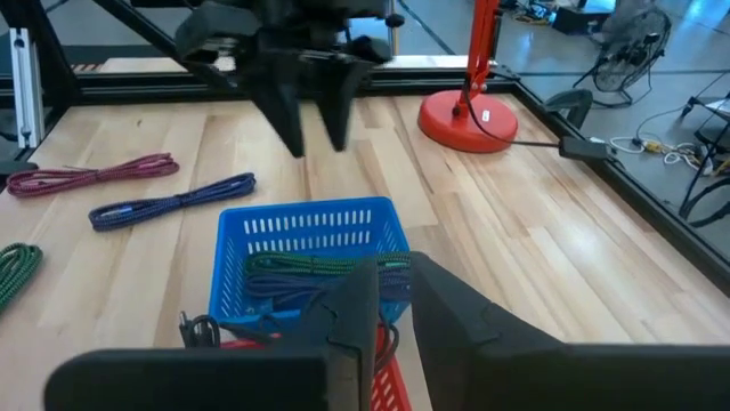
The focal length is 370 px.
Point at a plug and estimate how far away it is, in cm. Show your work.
Position in the image: (582, 150)
Edge pixels: (559, 146), (609, 155)
Span in pixels = sqrt((609 - 559)**2 + (155 - 146)**2) = 51 px
Physical span ~ 6.9 cm
Depth = focal length * physical span / span in pixels = 370 * 6.9 / 51 = 50.1 cm
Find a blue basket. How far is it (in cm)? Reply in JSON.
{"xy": [350, 228], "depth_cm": 35.9}
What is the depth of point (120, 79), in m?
0.575
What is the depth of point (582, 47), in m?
3.685
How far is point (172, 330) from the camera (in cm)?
29.6
